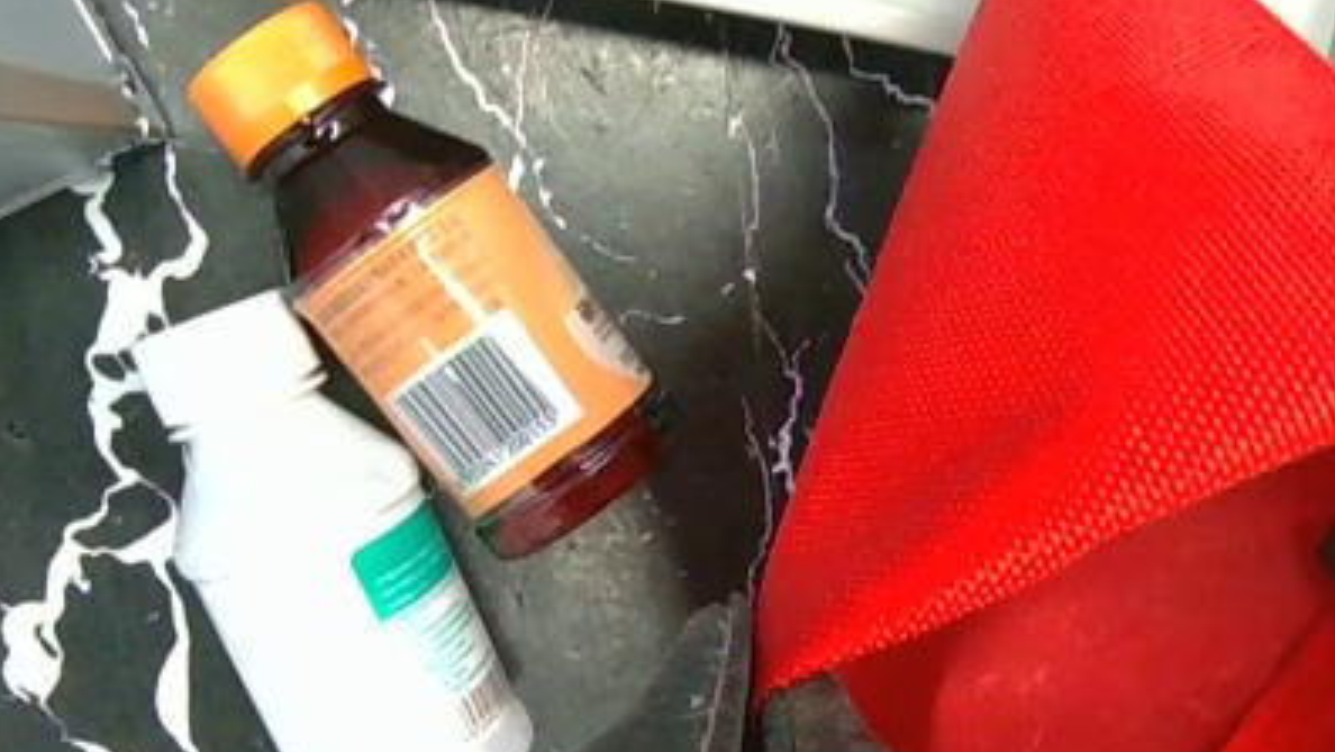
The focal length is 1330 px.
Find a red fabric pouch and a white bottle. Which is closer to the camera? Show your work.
Red fabric pouch: at (1181, 311), depth ≈ 12.4 cm
White bottle: at (318, 564), depth ≈ 22.6 cm
Compare the depths: 12.4 < 22.6
Answer: red fabric pouch
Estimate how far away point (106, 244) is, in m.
0.248
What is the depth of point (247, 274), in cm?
25.4
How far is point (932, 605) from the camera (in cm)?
11.7
